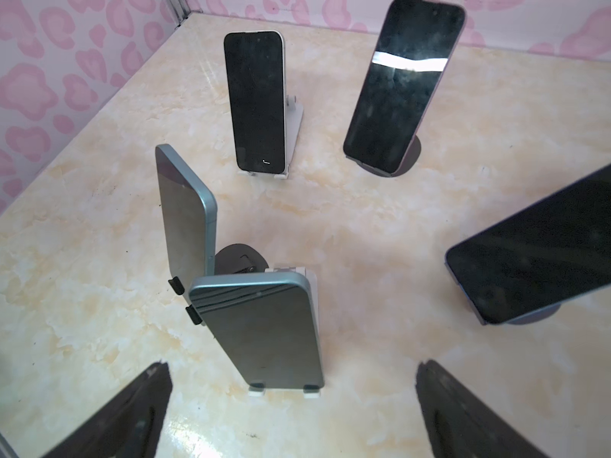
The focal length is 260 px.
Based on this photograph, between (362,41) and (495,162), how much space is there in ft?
0.97

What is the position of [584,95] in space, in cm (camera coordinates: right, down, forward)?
(35.2, -15.9, 34.8)

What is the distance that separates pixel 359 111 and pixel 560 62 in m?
0.32

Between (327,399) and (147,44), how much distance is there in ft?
2.54

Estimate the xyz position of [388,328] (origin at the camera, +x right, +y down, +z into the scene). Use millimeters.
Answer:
(81, 93, 260)

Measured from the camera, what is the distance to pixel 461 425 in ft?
0.24

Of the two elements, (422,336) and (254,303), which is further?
(422,336)

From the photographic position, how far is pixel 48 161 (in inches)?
19.40

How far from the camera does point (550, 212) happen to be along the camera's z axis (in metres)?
0.22

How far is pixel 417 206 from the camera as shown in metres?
0.31

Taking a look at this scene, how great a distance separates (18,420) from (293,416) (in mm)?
304

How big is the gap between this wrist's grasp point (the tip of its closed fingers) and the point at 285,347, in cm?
9.4

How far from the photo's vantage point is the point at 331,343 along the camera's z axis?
26.0cm

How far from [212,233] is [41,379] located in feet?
1.03

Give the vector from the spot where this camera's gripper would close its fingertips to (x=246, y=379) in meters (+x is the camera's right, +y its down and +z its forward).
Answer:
(-0.046, 0.075, 0.132)

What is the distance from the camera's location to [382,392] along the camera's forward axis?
239mm

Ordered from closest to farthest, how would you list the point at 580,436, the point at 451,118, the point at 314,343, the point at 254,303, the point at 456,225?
the point at 254,303, the point at 314,343, the point at 580,436, the point at 456,225, the point at 451,118

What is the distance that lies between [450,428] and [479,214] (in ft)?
0.91

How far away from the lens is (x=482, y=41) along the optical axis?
0.43 m

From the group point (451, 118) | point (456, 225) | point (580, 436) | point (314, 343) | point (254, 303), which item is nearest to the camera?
point (254, 303)

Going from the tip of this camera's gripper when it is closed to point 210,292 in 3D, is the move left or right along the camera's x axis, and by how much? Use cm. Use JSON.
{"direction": "left", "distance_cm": 4.7}

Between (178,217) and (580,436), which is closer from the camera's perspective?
(178,217)

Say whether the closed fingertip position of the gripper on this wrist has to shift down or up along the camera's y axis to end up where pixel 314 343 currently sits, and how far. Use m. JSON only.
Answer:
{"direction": "down", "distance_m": 0.023}

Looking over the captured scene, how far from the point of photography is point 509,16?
0.40 meters

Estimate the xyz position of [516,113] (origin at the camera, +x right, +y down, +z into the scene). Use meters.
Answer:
(0.271, -0.140, 0.349)

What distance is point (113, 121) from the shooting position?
1.489 ft

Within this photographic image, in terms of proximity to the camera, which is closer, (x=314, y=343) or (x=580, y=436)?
(x=314, y=343)
